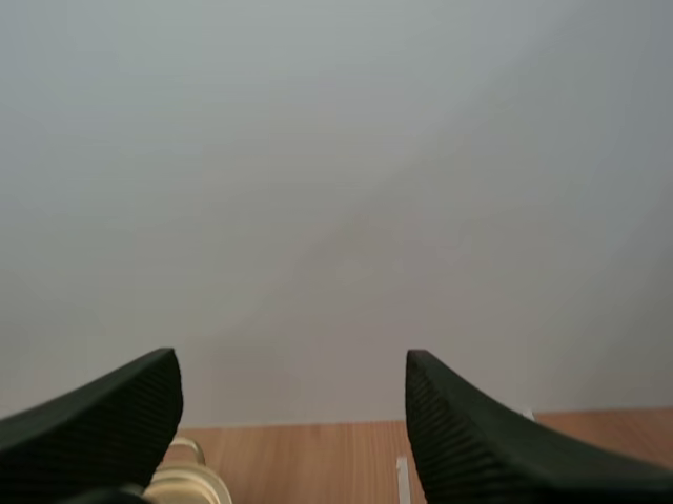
> Range to pixel (591, 54)? A rough figure will do.
332 mm
> Pixel (20, 375) vs pixel (246, 234), which is nearer the lens?
pixel (246, 234)
> Measure how far pixel (591, 54) and pixel (329, 120) are from each other. A rough figure will do.
224 mm
> What's the 3D distance pixel (406, 172) to pixel (511, 286)? A rough figure will do.
172 mm
> farther from camera: pixel (90, 396) than pixel (511, 286)? Yes or no?
no
> Pixel (329, 120) — depth? A rough figure will do.
368 mm
